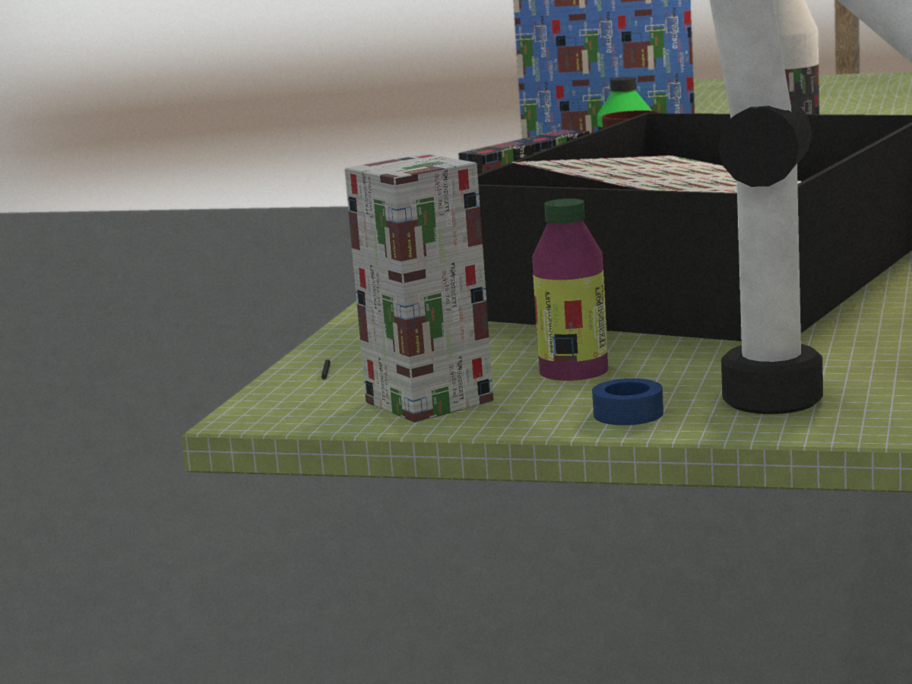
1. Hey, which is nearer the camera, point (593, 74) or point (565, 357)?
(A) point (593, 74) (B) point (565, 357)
(B) point (565, 357)
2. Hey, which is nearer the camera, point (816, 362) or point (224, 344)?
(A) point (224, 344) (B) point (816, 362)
(B) point (816, 362)
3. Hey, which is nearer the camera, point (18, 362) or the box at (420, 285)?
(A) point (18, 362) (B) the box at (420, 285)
(B) the box at (420, 285)
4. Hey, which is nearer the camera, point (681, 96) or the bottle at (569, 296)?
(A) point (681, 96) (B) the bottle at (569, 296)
(B) the bottle at (569, 296)
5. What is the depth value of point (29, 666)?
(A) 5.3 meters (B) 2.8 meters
(B) 2.8 meters
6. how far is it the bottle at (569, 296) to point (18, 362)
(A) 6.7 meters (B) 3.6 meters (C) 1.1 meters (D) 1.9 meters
(B) 3.6 meters
